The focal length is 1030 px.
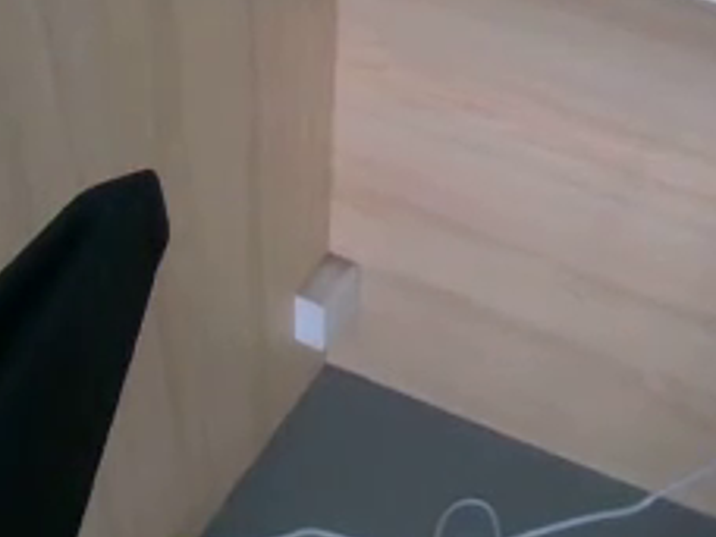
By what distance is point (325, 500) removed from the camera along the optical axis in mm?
1295

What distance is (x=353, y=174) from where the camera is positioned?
1.17m

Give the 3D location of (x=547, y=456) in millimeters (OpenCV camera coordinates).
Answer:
(248, 242, 1319)

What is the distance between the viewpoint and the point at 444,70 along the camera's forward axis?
40.21 inches

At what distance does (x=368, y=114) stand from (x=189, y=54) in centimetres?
32.4

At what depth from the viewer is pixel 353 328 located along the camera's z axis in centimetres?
133.8

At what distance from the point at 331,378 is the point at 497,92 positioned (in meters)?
0.53

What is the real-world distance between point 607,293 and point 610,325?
0.163ft

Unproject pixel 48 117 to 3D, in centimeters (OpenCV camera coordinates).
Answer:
(-18.3, -9.2, 66.2)

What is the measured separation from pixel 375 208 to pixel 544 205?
20.6 cm

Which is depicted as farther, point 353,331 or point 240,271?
point 353,331

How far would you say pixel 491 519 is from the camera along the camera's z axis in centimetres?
127.1

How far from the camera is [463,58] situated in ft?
3.29

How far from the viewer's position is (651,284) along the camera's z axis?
3.555 feet

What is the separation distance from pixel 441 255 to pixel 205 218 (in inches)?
13.38

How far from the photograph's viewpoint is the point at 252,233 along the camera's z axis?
1038 mm

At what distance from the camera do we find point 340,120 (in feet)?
3.69

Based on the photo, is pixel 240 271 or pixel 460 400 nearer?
pixel 240 271

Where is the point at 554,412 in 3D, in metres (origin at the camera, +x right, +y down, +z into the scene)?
(0.251, 0.182, 1.292)

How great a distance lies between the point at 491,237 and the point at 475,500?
1.160 ft
